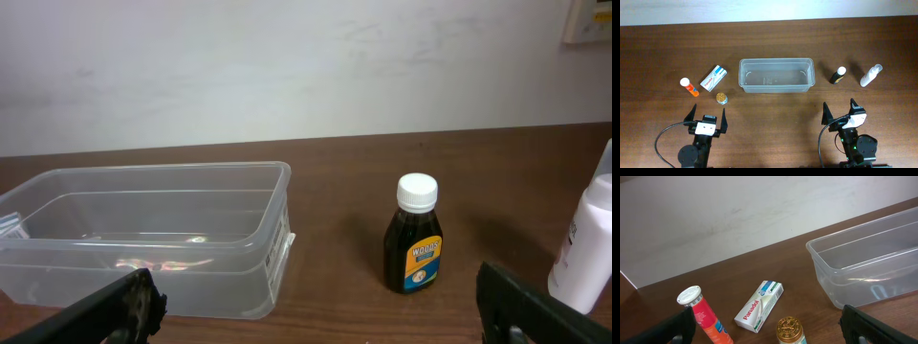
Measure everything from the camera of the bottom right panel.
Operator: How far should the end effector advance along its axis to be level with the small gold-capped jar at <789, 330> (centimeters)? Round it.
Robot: 7
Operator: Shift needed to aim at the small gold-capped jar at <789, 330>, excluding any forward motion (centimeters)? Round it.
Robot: 3 right / 11 down
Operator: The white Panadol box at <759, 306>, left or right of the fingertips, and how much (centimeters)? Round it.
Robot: 2 left
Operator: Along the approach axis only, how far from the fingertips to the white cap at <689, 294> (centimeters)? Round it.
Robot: 9
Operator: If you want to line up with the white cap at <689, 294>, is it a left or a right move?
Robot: left
